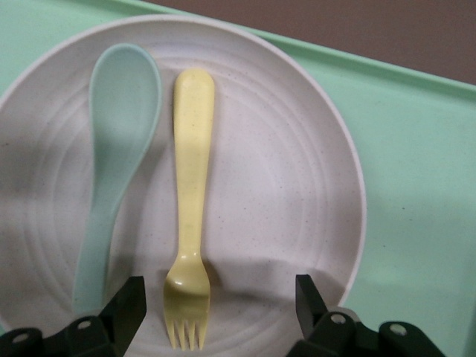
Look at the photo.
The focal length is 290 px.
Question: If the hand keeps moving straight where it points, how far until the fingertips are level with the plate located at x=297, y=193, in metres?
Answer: 0.010

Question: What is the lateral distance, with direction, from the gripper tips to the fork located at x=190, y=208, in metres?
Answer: left 0.016

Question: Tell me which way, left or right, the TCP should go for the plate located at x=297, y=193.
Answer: right

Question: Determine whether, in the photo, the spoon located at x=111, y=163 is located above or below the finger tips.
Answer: above

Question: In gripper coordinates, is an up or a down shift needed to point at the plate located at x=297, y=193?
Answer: up

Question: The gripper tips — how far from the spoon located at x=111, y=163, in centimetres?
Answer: 9.0

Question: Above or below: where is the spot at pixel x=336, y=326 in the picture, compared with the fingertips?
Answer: below

